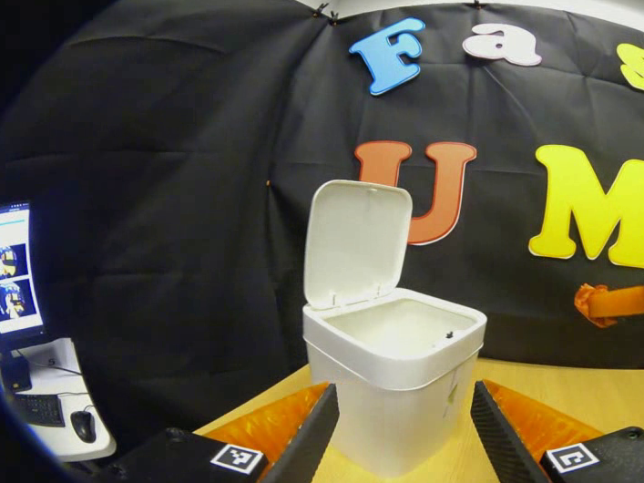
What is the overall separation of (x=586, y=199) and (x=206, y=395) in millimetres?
1166

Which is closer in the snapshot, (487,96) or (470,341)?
(470,341)

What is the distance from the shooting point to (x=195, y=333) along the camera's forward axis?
729 mm

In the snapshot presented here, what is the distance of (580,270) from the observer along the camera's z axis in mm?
439

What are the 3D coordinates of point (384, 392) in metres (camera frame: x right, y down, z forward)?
(0.053, 0.168, 0.246)

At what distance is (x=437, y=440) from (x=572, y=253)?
0.515 metres

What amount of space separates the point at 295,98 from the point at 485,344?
96.5cm

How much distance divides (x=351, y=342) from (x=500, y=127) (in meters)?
0.628

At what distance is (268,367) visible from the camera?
2.796 feet

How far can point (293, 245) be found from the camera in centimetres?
84.1

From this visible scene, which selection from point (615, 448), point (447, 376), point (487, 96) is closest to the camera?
point (615, 448)

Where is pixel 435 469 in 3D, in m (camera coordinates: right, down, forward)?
(0.137, 0.394, 0.288)

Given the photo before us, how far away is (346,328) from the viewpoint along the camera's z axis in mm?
388

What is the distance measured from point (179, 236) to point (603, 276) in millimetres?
1023

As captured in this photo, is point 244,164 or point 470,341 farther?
point 244,164

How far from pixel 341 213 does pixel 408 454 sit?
1.225 ft

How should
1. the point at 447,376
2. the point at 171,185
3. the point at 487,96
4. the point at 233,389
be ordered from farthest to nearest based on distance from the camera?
the point at 233,389 > the point at 171,185 > the point at 487,96 > the point at 447,376

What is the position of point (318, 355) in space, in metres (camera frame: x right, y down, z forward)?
(-0.011, 0.155, 0.332)

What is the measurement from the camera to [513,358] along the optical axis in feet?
1.821

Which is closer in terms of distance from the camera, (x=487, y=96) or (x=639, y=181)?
(x=639, y=181)

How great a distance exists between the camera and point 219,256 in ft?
2.526

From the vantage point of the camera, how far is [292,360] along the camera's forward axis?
0.893 m

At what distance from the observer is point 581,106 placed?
0.416 metres
